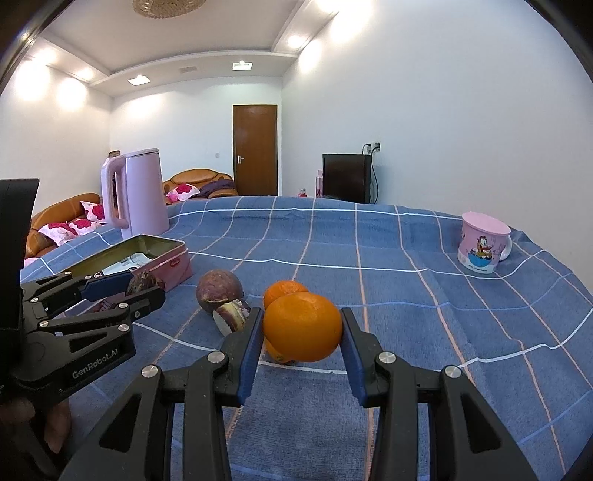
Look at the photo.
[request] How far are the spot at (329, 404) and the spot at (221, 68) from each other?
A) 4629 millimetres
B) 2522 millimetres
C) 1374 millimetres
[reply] A)
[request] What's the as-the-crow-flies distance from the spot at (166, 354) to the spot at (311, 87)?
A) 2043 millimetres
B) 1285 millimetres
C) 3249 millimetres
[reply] C)
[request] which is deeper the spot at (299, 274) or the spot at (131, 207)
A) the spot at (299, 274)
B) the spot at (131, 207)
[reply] B)
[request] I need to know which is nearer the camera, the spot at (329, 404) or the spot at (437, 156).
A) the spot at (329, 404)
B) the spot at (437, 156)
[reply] A)
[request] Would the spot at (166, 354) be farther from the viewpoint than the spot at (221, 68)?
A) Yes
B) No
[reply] B)
